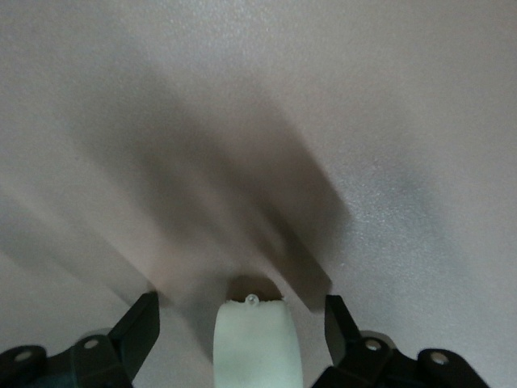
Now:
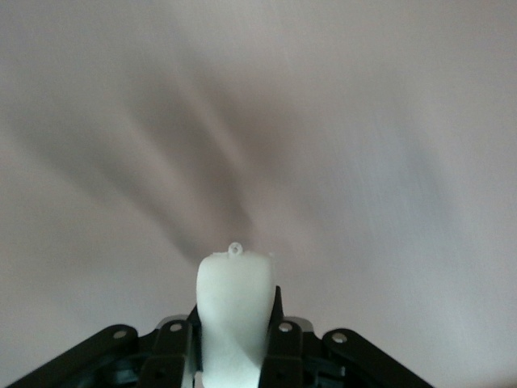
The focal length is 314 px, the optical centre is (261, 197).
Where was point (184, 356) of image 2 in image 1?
on the gripper
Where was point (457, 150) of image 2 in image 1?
[504, 328]
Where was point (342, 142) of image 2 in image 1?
[393, 328]
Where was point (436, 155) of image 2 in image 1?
[483, 332]
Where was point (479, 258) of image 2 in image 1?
out of view
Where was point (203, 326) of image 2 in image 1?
on the gripper
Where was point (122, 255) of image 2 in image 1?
out of view
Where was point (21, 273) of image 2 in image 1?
out of view
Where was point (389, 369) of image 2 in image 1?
on the gripper
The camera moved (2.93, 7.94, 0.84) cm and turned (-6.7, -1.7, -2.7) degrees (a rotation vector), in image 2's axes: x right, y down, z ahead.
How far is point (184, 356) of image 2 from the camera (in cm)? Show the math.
In image 1: it moves with the camera, so can't triangulate
Depth by eye ≈ 9.5 cm
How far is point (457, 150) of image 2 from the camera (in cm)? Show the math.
In image 1: (504, 328)
Lens distortion: small
With the camera's turn undone = (504, 328) rotated by (6.7, 1.7, 2.7) degrees = (503, 300)
Disparity in y = 300 − 150 = 150 px
Pixels from centre = 300 − 197 = 103 px
Depth = (focal length × move down − pixels from centre × move ahead) / disparity = (314 × 7.94 − 103 × 0.84) / 150 = (2493.16 − 86.52) / 150 = 2406.64 / 150 = 16.0 cm
